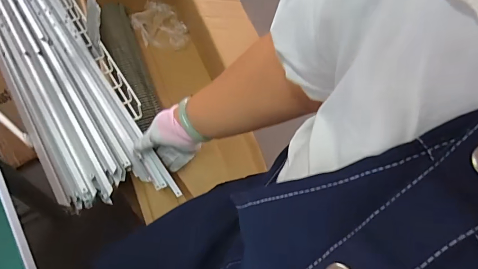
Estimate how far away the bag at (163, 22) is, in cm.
95.9
